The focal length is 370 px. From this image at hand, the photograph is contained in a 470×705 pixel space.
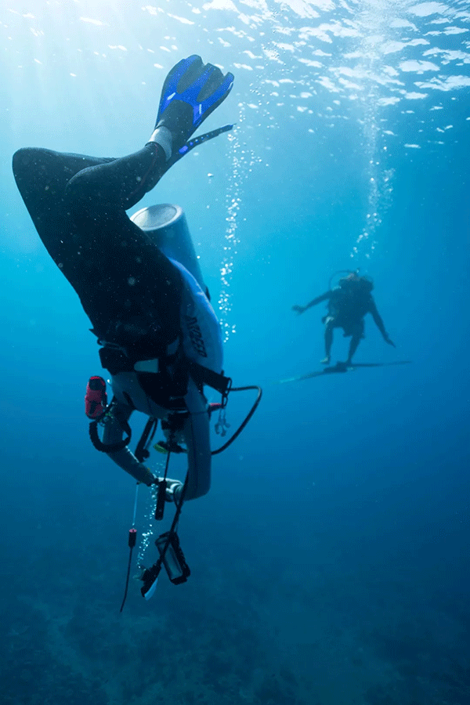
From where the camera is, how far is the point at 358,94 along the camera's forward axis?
59.1ft

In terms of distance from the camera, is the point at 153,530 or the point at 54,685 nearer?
the point at 54,685

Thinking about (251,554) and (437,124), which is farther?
(437,124)

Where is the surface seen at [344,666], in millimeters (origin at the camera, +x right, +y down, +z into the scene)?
(3244, 9314, 10883)

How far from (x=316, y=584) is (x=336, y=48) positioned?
22.0 metres

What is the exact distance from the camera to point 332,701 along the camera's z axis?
957 centimetres

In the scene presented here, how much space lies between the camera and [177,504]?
240 centimetres

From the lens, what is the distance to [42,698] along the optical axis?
8.34 metres

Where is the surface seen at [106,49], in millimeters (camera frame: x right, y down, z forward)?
(-6781, -16029, 19406)

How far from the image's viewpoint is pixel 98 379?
7.89 feet

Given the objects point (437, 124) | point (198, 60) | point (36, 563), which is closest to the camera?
point (198, 60)

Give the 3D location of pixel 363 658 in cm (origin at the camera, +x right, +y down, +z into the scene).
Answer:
(394, 941, 1127)

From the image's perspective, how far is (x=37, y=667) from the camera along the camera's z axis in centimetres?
909

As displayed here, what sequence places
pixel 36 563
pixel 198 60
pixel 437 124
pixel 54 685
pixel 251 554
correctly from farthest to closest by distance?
pixel 437 124
pixel 251 554
pixel 36 563
pixel 54 685
pixel 198 60

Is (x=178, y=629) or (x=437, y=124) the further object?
(x=437, y=124)

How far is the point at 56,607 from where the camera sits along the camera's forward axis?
11.1 metres

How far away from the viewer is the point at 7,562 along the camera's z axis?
41.8 feet

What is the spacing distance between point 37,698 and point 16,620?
274 centimetres

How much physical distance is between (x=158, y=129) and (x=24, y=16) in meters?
24.7

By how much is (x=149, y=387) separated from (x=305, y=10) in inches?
676

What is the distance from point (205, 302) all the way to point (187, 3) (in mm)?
18184

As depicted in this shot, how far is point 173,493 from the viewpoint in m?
2.67

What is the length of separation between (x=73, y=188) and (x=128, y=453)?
183 cm
